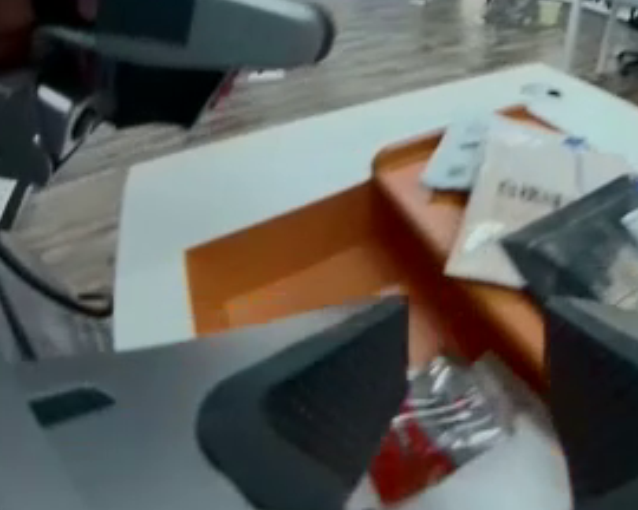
Query: Give the 3D distance separating the surface at 594,12 and the surface at 303,46. Use millimetres.
Result: 4986 mm.
Query: I want to know how far the surface at 303,46 is from the camera. Use millimetres.
Result: 112 mm.
Query: camera-to-surface at 594,12 minus camera-to-surface at 360,256 in millimetres?
Result: 2474 mm.
Query: Work out how far the surface at 573,38 is from the camera's viewpoint. Use millimetres.
Result: 1426 mm.
Query: From the camera's point of view, which is nearer: the surface at 268,272 or the surface at 547,5?
Result: The surface at 268,272.
